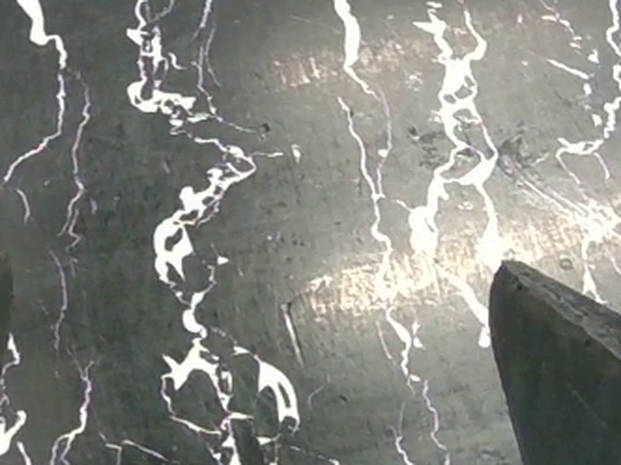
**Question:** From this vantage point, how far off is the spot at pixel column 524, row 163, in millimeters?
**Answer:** 346

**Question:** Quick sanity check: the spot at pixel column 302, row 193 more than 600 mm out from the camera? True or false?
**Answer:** false

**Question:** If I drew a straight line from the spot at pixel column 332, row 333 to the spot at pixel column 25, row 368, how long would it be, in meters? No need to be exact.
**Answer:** 0.13

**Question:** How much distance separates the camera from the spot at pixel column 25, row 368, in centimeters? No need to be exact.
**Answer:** 34

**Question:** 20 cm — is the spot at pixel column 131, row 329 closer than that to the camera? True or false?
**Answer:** false

